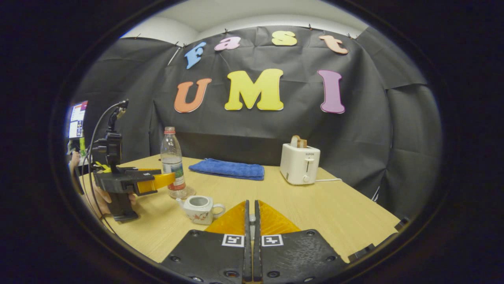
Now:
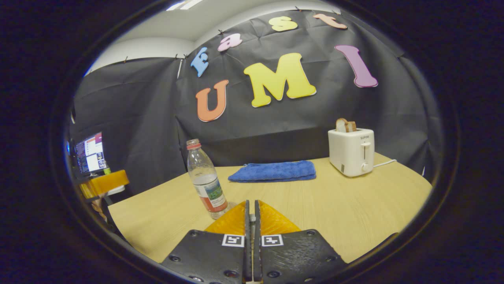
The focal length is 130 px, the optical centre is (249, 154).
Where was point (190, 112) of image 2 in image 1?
[168, 100]
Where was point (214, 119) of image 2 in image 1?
[188, 111]
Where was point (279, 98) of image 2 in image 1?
[250, 106]
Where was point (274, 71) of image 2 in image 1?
[253, 81]
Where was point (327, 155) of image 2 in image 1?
[279, 164]
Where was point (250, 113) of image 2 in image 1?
[220, 114]
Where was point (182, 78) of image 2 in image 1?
[172, 66]
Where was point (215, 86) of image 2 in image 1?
[198, 81]
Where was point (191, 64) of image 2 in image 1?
[185, 54]
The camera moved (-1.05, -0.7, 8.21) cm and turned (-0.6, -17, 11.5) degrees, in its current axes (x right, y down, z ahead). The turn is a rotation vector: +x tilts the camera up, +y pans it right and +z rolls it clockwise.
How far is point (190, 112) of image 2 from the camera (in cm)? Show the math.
In image 1: (168, 100)
Lens distortion: too large to triangulate
Depth by eye ≈ 88.6 cm
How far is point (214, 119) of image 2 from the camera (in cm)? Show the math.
In image 1: (188, 111)
Lens distortion: too large to triangulate
Depth by eye ≈ 85.2 cm
